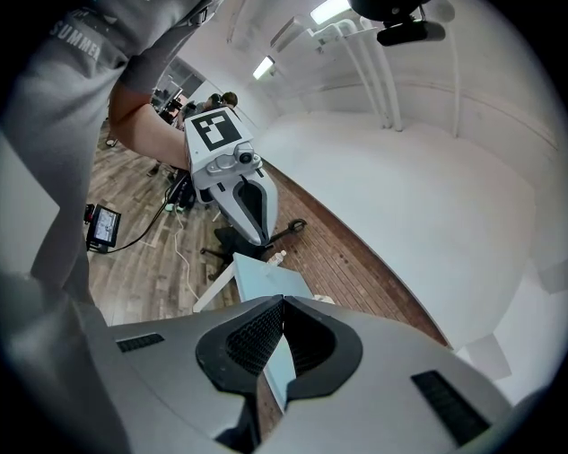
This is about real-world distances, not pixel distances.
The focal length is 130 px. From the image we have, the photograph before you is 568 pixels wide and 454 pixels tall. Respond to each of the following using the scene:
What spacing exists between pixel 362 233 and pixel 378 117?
158.5 cm

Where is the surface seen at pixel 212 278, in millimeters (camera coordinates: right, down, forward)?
(-804, 577, 1365)

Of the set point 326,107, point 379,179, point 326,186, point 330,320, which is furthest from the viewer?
point 326,107

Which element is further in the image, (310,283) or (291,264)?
(291,264)

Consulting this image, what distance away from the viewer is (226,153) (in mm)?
161

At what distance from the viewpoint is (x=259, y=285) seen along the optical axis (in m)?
0.77

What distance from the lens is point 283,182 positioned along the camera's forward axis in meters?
2.26

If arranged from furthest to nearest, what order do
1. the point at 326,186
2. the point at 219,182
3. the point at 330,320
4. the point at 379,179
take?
the point at 326,186
the point at 379,179
the point at 219,182
the point at 330,320

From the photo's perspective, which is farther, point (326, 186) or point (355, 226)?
point (326, 186)

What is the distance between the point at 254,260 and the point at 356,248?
2.926 feet

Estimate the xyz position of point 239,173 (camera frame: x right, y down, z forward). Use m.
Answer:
(-0.066, -0.078, 0.186)

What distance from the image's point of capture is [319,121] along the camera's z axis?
7.263ft

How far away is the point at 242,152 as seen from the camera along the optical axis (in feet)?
0.54

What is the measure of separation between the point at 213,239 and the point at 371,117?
9.691ft

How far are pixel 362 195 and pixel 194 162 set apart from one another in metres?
1.35

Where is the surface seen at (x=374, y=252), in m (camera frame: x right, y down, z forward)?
(0.700, 0.196, 0.928)

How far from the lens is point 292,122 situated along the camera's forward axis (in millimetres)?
2968

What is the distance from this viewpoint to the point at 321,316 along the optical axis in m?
0.07

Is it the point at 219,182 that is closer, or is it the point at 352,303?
the point at 219,182

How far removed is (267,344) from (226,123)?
0.25 metres

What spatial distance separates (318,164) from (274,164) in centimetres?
106.9

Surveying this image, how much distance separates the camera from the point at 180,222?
1592 mm

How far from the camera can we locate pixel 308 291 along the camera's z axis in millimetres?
1186
